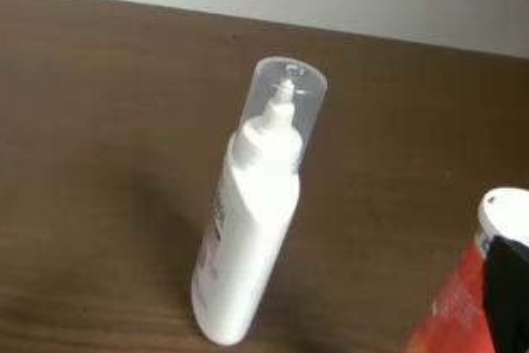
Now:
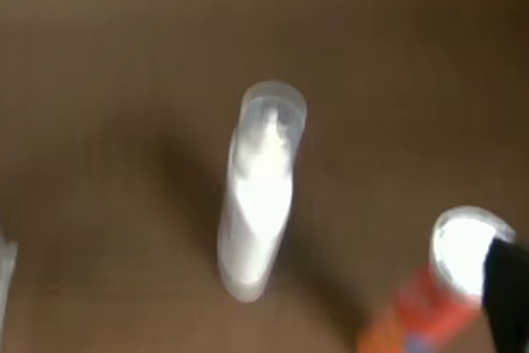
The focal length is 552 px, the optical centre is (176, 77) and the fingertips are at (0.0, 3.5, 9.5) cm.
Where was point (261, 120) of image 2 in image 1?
[275, 83]
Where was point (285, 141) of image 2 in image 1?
[299, 119]
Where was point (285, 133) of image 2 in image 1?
[300, 105]
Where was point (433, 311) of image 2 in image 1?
[478, 319]
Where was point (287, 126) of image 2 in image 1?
[303, 95]
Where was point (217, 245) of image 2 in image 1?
[192, 286]
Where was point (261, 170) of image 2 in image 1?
[270, 151]
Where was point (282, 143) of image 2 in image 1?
[295, 120]
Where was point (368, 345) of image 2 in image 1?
out of view
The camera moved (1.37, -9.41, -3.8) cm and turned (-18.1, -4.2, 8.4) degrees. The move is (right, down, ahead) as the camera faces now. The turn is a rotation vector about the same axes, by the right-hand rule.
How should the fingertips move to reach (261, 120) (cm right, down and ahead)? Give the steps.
In image 1: (275, 83)
Lens distortion: small
With the camera's turn undone = (275, 83) rotated by (18.1, 4.2, -8.4) degrees = (310, -117)
Shift in y = -117 - 120 = -237 px
Pixels from centre = -117 - 77 = -194 px
Depth = (focal length · move down - pixels from centre · move ahead) / shift = (552 · (-9.41) - (-194) · (-3.8)) / (-237) = (-5194.32 - 737.2) / (-237) = -5931.52 / (-237) = 25.0 cm
Right of the camera = (x - centre x) · depth / focal length = (261 - 176) · 25.0 / 552 = 3.8 cm
Down from the camera = (y - centre y) · depth / focal length = (120 - 77) · 25.0 / 552 = 1.9 cm
From the fingertips = (right, down, depth) - fingertips = (3.8, 1.9, 25.0) - (0.0, 3.5, 9.5) = (3.8, -1.6, 15.5) cm
If I closed now, would that point be between the fingertips? no
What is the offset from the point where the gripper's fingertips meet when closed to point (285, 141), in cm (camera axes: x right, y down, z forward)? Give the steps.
In image 1: (299, 119)
Lens distortion: small
With the camera's turn undone = (299, 119) rotated by (18.1, 4.2, -8.4) degrees = (339, -81)
Shift in y = -81 - 141 = -222 px
Pixels from centre = -81 - 77 = -158 px
Depth = (focal length · move down - pixels from centre · move ahead) / shift = (552 · (-9.41) - (-158) · (-3.8)) / (-222) = (-5194.32 - 600.4) / (-222) = -5794.72 / (-222) = 26.1 cm
Right of the camera = (x - centre x) · depth / focal length = (285 - 176) · 26.1 / 552 = 5.2 cm
Down from the camera = (y - centre y) · depth / focal length = (141 - 77) · 26.1 / 552 = 3.0 cm
From the fingertips = (right, down, depth) - fingertips = (5.2, 3.0, 26.1) - (0.0, 3.5, 9.5) = (5.2, -0.5, 16.6) cm
If I closed now, would that point be between the fingertips? no
